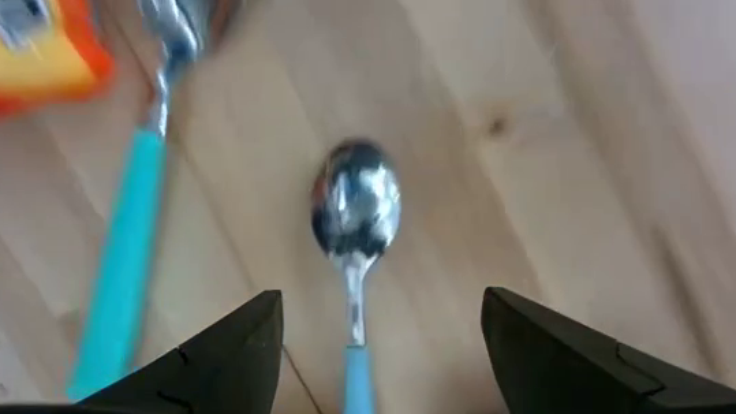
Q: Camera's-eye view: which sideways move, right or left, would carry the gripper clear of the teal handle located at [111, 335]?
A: right
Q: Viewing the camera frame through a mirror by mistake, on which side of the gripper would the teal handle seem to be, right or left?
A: right
